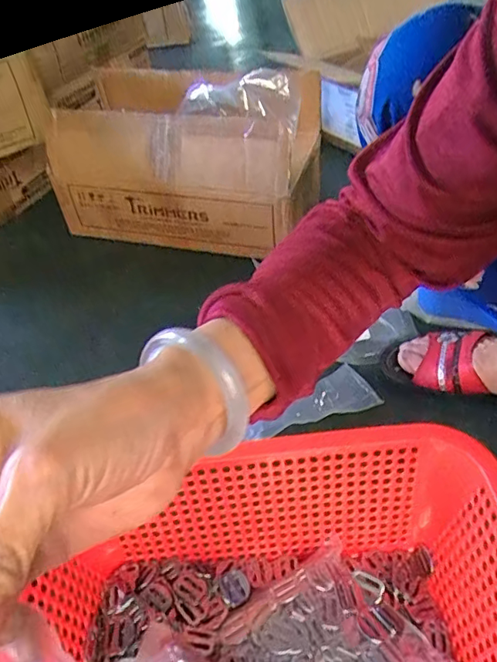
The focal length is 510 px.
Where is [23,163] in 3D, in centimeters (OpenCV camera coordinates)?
(-40.9, -30.5, 93.3)

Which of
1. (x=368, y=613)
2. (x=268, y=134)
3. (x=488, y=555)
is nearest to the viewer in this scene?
(x=488, y=555)

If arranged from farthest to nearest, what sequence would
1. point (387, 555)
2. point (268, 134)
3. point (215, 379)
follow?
point (268, 134), point (387, 555), point (215, 379)

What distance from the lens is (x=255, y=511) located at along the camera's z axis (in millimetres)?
452

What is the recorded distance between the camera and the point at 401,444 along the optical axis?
41.2cm

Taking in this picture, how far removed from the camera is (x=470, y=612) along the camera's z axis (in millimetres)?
403

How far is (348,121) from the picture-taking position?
111.1 centimetres

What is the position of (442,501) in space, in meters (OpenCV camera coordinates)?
(0.161, 0.141, 0.426)

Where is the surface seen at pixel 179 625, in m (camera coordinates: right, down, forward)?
(-0.058, 0.245, 0.428)

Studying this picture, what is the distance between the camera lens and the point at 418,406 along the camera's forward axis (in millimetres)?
611

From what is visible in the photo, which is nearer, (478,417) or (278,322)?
(278,322)

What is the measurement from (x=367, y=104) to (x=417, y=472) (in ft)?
0.957

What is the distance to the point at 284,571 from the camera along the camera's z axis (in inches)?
19.27

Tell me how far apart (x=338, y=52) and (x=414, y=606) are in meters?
1.053

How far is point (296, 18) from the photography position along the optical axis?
102.0 cm

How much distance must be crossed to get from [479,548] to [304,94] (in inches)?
28.64

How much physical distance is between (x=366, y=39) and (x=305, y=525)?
1.098m

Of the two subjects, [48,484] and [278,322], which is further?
[278,322]

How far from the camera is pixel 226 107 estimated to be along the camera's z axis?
2.795ft

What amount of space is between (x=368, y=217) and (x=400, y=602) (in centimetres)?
34.4

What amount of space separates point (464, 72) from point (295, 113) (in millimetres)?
625

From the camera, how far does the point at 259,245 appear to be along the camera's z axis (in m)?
0.825

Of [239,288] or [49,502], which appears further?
[239,288]
